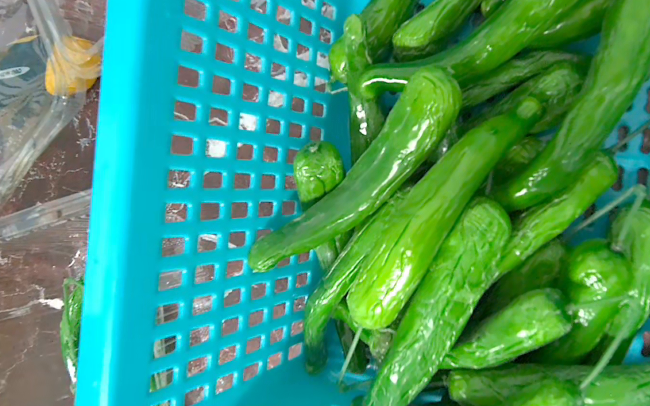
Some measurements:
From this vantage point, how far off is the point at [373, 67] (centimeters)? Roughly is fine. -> 22 centimeters
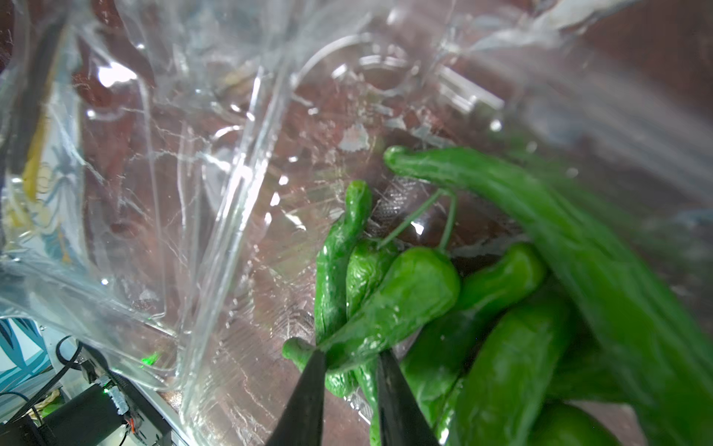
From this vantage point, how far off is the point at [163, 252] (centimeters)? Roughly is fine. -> 20 centimeters
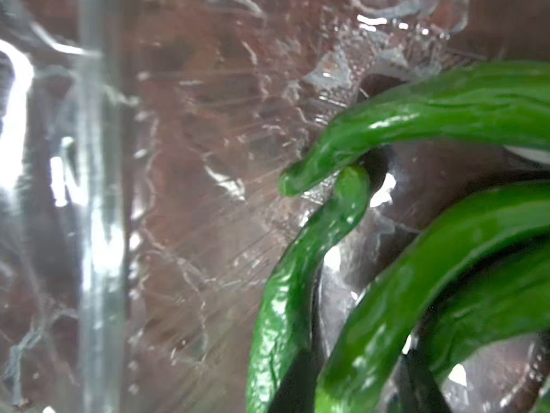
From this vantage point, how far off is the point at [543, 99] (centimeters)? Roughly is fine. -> 6 centimeters
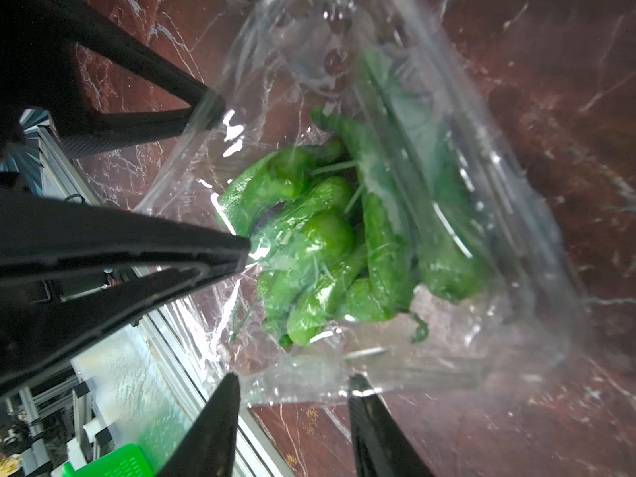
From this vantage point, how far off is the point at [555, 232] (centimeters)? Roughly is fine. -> 11 centimeters
